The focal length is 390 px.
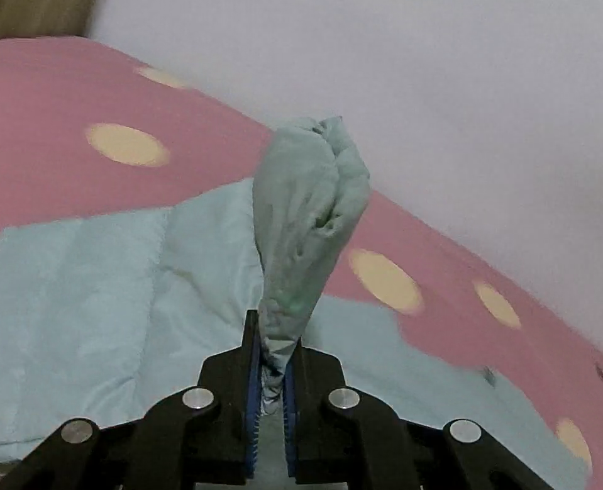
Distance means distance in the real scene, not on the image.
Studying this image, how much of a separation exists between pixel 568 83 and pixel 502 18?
180 mm

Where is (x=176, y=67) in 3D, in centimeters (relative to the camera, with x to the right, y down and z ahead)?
(-27.8, -39.9, 76.7)

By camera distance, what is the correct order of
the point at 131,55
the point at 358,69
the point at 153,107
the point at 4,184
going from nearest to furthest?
the point at 4,184 → the point at 153,107 → the point at 358,69 → the point at 131,55

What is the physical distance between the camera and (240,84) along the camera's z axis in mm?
750

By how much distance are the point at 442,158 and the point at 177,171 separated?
19.74 inches

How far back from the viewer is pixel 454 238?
29.84 inches

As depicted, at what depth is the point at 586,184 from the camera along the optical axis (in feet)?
2.061

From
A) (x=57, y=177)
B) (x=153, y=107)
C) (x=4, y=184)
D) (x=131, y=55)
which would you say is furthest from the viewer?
(x=131, y=55)

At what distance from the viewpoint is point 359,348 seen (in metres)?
0.340

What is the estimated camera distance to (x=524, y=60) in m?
0.578

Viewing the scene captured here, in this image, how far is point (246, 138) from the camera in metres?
0.656

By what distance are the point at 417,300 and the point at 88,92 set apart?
603 mm

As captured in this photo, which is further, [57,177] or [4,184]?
[57,177]

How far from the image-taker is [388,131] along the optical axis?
71.3 cm

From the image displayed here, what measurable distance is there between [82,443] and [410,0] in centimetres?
77.1

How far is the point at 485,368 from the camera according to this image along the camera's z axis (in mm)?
453

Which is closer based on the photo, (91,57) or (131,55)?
(91,57)

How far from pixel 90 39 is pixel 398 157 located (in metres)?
0.785

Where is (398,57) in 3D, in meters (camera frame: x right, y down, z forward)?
(0.189, -0.350, 0.648)

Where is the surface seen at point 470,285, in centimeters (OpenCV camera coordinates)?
(29.5, 7.1, 62.3)

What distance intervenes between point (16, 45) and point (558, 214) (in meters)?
1.166

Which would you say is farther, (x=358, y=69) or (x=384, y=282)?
(x=358, y=69)

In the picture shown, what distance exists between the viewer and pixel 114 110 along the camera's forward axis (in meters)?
0.521
